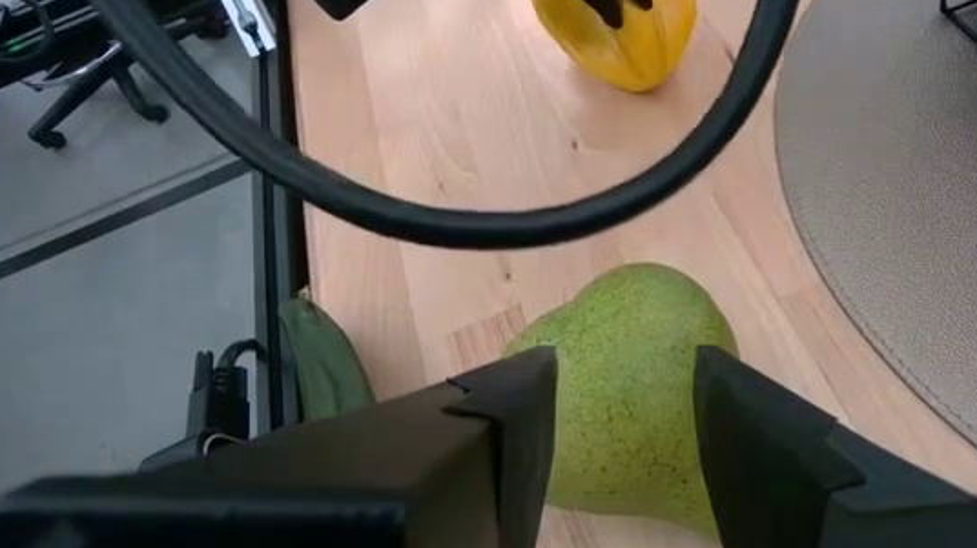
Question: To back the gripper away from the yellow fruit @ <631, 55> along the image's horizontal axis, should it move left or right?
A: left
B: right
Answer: A

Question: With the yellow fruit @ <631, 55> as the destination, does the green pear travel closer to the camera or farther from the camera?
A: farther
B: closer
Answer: A

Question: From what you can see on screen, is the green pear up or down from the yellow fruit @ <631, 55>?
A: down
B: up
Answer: A

